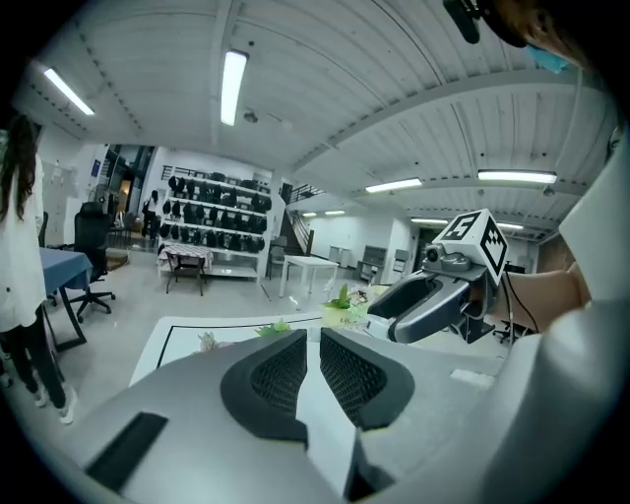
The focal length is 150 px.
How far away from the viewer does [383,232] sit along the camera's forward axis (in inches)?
190.80

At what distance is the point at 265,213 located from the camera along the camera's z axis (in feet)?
9.817

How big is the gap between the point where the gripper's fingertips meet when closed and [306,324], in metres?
0.459

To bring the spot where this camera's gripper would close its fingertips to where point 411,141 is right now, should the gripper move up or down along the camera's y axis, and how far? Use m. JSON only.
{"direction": "up", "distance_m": 1.829}

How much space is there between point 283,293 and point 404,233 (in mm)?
4896

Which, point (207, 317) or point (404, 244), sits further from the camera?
point (404, 244)

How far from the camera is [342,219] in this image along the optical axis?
5.998 m

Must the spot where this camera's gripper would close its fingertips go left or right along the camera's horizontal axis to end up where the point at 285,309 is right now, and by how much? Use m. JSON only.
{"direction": "left", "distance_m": 0.438}

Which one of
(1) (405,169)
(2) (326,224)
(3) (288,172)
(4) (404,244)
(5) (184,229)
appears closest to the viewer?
(5) (184,229)

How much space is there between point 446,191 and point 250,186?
14.863ft

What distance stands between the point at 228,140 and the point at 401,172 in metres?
3.806

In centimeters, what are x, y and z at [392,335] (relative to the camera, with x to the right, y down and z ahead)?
(7.5, 7.7, 12.2)

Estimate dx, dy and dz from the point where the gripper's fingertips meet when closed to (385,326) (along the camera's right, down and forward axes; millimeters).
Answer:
(68, 23, 30)

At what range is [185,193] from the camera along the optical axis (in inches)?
84.37

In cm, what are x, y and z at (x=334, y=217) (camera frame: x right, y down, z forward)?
(89.5, -160.7, 619.5)

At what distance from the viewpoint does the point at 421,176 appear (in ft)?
8.532

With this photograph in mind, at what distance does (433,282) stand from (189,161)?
26.316ft

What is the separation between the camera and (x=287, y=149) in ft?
9.110

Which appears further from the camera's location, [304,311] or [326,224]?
[326,224]

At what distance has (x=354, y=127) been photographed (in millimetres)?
1761

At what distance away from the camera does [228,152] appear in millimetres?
2690

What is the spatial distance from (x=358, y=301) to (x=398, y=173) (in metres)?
3.505

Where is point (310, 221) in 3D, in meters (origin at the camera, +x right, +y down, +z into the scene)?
(-0.120, -1.504, 6.730)

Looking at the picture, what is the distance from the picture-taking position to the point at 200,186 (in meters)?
2.184

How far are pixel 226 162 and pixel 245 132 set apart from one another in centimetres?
419.0

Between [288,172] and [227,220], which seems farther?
[288,172]

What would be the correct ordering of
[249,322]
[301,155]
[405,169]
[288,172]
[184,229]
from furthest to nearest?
[288,172], [301,155], [405,169], [184,229], [249,322]
